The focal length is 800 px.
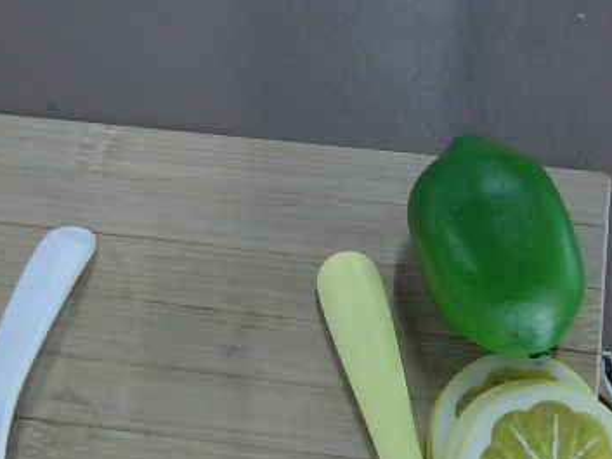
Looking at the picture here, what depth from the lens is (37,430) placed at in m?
0.281

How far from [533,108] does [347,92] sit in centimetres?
7.2

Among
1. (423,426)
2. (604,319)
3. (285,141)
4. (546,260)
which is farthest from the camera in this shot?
(285,141)

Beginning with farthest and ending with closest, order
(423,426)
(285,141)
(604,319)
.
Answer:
(285,141) → (604,319) → (423,426)

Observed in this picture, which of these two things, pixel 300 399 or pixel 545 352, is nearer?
pixel 545 352

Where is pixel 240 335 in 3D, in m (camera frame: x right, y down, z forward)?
(-0.023, 0.037, 0.282)

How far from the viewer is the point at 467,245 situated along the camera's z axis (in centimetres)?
23.7

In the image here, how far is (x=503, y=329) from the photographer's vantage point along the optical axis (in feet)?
0.773

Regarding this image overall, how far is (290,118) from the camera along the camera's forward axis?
1.038 ft

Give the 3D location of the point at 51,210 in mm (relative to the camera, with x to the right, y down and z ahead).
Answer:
(-93, -7, 300)

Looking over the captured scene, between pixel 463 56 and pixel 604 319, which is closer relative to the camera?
pixel 604 319

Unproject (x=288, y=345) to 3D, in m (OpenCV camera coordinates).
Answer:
(-0.006, 0.041, 0.279)

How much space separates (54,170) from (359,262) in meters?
0.119

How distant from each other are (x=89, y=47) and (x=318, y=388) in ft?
0.548

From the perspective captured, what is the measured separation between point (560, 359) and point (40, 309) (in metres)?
0.178

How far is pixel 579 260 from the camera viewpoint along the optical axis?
0.240 m

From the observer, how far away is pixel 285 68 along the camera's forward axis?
322 mm

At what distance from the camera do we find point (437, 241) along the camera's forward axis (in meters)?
0.241

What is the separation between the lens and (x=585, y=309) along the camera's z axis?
0.271 metres

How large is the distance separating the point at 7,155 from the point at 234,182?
0.086 metres

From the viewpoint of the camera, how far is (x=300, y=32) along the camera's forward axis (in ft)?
1.067

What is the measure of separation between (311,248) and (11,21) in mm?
160

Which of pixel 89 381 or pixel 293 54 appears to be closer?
pixel 89 381
